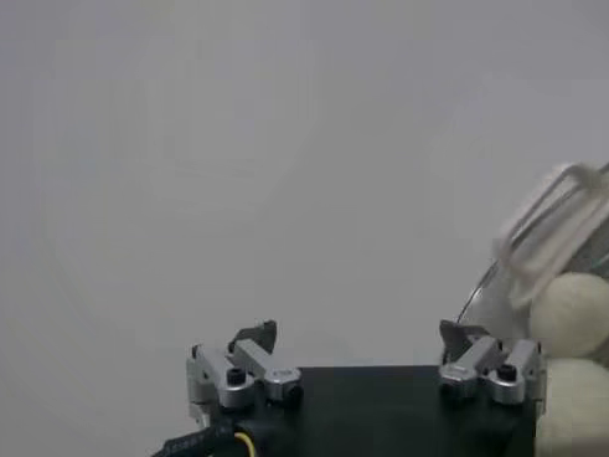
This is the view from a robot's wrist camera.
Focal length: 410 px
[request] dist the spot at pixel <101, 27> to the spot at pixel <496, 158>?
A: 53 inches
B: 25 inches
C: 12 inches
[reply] B
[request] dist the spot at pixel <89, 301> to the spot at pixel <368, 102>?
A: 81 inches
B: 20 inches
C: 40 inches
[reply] B
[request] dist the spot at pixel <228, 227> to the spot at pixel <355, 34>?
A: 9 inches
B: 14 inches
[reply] B
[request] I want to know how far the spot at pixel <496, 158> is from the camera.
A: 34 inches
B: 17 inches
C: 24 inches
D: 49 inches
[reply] C
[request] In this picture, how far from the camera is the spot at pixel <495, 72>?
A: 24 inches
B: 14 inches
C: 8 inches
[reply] A
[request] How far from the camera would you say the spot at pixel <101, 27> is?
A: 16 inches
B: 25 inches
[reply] B
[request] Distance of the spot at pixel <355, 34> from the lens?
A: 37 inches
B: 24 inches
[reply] B
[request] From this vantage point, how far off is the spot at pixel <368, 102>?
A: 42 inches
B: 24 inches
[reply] B
